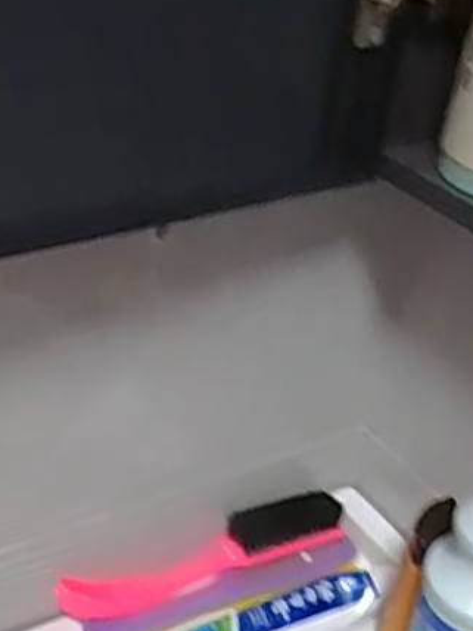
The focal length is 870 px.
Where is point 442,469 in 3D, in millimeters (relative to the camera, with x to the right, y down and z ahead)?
(166, 125, 694)

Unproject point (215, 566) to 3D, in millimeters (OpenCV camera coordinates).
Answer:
(-15, 183, 624)

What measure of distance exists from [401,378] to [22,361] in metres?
0.303

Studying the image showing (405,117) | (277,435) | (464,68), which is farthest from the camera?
(277,435)

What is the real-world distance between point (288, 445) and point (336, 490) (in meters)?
0.075

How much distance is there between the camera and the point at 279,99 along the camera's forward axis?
430 millimetres

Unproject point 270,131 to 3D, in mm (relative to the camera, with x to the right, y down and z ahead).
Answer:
(17, -91, 437)

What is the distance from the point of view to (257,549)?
643 millimetres

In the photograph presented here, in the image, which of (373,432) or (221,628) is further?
(373,432)

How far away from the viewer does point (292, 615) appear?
1.942ft

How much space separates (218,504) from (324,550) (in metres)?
0.095

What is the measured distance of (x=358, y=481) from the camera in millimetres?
689

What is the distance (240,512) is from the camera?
65.1 cm

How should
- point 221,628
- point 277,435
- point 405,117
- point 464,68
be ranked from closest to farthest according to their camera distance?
point 464,68, point 405,117, point 221,628, point 277,435

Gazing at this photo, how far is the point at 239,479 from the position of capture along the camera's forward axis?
631mm

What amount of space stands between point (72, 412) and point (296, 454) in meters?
0.198

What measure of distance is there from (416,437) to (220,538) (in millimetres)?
173

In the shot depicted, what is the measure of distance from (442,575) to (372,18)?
304 millimetres

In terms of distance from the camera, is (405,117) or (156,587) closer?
(405,117)

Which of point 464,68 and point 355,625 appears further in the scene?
point 355,625

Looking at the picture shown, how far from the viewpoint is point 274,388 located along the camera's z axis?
0.619 meters

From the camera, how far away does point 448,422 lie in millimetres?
676

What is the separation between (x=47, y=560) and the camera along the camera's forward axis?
1.829ft
